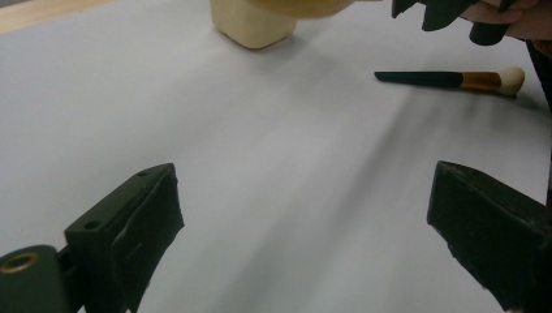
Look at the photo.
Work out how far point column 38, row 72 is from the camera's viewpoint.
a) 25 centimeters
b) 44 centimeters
a
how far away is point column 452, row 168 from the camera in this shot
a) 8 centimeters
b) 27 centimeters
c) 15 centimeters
a
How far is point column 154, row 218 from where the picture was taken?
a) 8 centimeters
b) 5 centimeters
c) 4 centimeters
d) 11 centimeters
a
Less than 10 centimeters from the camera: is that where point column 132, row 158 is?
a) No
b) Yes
a
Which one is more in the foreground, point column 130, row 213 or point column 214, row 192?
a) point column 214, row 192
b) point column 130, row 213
b
